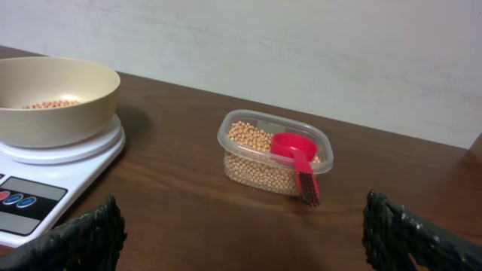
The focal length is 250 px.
Query: Robot, how far are your fingertips from the blue MODE button at (27, 202)?
Options: 8.3 cm | 26.5 cm | 47.3 cm | 14.8 cm
Result: 26.5 cm
Query: How long is a straight line from the fingertips to the red scoop at (291, 146)?
Options: 27.6 cm | 56.6 cm | 19.2 cm | 39.5 cm
Result: 27.6 cm
Query: Looking at this photo, what's the depth of the scale at (47, 175)?
Options: 45.8 cm | 16.5 cm | 27.5 cm | 9.9 cm
Result: 27.5 cm
Query: Compute the distance between the fingertips and the bowl at (41, 79).
Options: 39.9 cm | 23.1 cm
Result: 39.9 cm
Query: is the gripper right of the scale at (47, 175)
Options: No | Yes
Result: Yes
